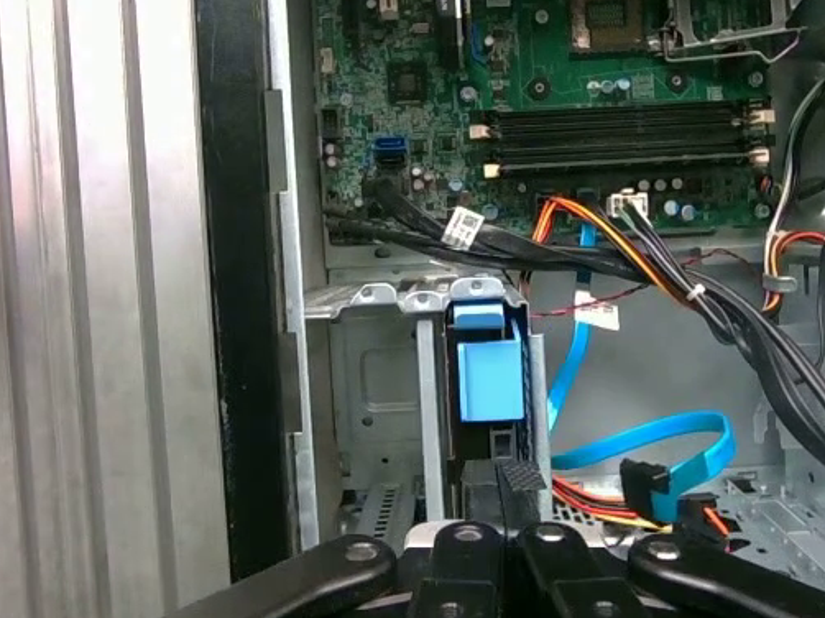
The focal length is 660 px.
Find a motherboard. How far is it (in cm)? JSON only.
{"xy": [553, 17], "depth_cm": 35.3}
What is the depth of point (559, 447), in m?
0.377
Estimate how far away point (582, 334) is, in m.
0.305
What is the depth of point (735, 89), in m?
0.353
